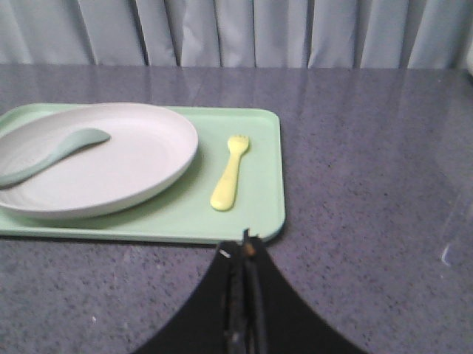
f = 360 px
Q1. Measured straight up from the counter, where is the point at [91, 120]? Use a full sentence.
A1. Measured up from the counter, the point at [91, 120] is at 1.8 cm.

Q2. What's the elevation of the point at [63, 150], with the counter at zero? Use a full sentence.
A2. Relative to the counter, the height of the point at [63, 150] is 1.6 cm.

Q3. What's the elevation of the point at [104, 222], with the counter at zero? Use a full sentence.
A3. Relative to the counter, the height of the point at [104, 222] is 0.0 cm.

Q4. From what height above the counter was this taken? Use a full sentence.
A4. The camera is 22.2 cm above the counter.

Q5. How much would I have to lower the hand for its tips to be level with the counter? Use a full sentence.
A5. The tool tip's height over the counter is 13.2 cm.

